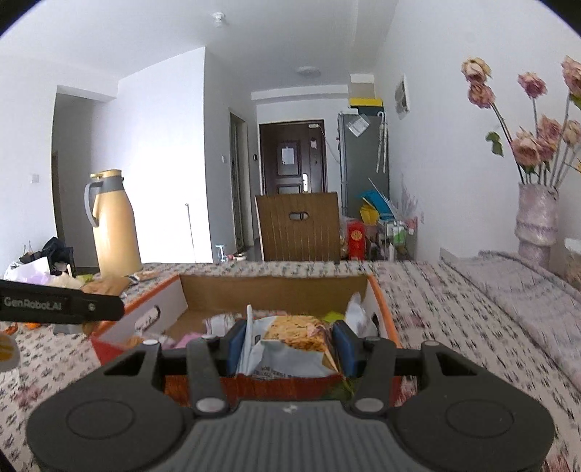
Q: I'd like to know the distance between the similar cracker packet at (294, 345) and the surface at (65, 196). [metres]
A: Approximately 4.6 meters
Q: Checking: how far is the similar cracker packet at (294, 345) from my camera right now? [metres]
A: Approximately 0.1 meters
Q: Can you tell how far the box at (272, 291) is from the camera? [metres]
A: Approximately 0.4 meters
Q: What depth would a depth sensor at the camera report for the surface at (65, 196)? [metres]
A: Approximately 3.0 meters
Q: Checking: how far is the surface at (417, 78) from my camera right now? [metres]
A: Approximately 1.4 meters
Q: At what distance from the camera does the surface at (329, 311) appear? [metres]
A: Approximately 0.4 meters
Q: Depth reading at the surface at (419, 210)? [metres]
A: Approximately 1.8 meters
